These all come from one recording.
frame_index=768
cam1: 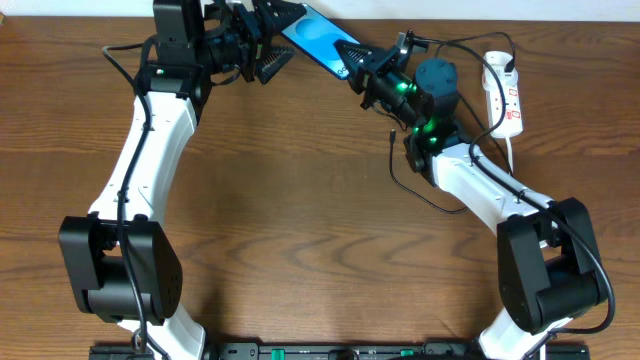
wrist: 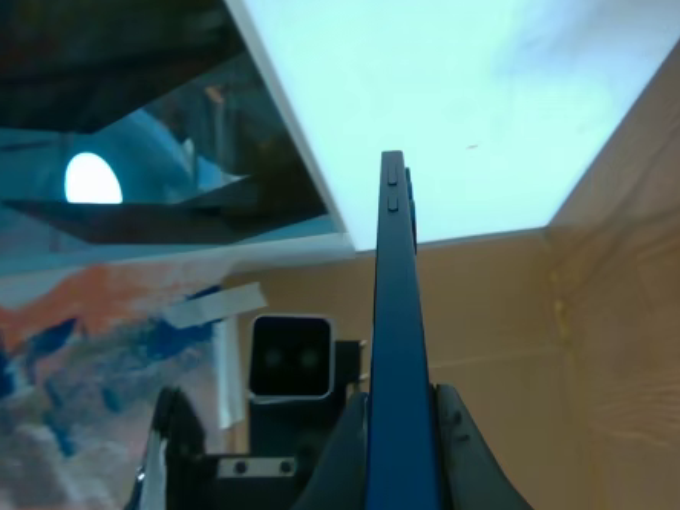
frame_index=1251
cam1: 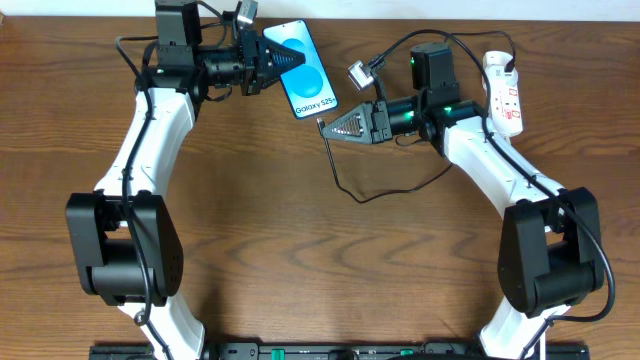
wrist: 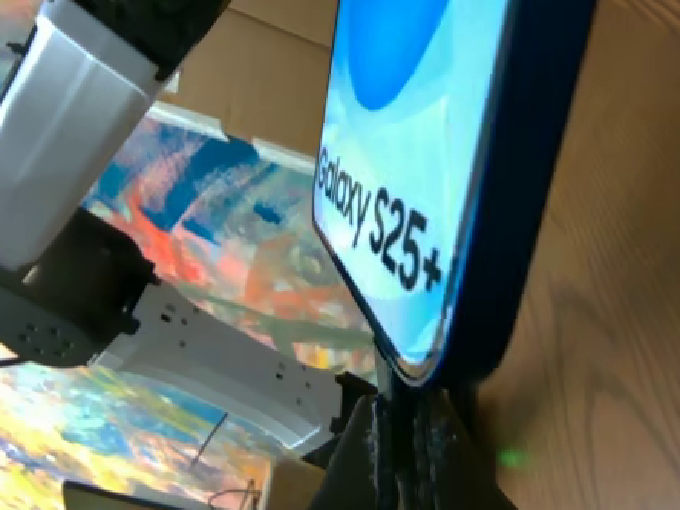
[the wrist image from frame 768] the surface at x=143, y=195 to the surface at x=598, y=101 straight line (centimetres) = 62.8
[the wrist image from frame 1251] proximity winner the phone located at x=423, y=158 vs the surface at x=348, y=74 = phone located at x=423, y=158
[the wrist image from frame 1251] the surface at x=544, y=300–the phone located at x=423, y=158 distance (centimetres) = 44.7
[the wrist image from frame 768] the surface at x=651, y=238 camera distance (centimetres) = 48.8
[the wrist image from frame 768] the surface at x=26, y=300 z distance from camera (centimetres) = 95.0
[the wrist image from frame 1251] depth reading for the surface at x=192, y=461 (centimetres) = 170.3
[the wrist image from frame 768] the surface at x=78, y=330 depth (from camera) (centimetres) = 92.3
